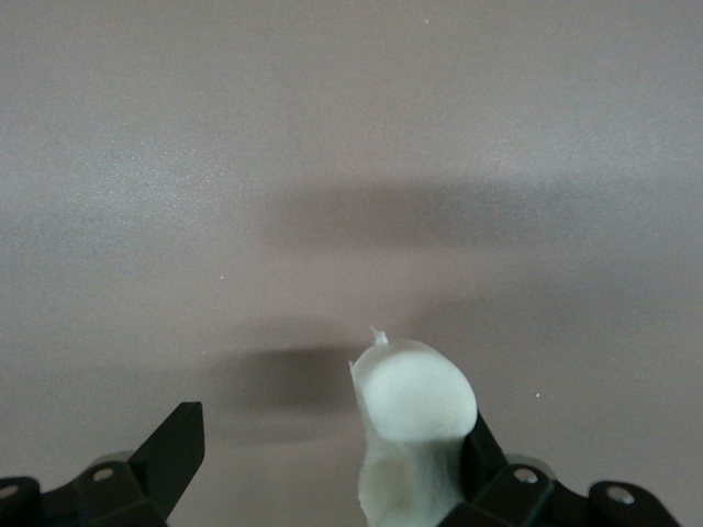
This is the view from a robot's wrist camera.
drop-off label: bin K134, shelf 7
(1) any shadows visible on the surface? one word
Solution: Yes
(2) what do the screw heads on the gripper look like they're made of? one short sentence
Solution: They look like they're made of metal.
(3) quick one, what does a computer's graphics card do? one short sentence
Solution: It renders images and video and sends them to the display.
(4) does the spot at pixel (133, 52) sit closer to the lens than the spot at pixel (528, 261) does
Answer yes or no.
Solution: yes
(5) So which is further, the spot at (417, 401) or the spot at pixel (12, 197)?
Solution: the spot at pixel (12, 197)
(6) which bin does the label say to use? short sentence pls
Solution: The label says bin K134.
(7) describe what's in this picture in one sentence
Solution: Two black gripper jaws reach in from the bottom over a plain grey surface, with a soft-looking, rounded white object by the right jaw.
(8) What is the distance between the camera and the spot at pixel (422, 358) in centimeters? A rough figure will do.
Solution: 13cm
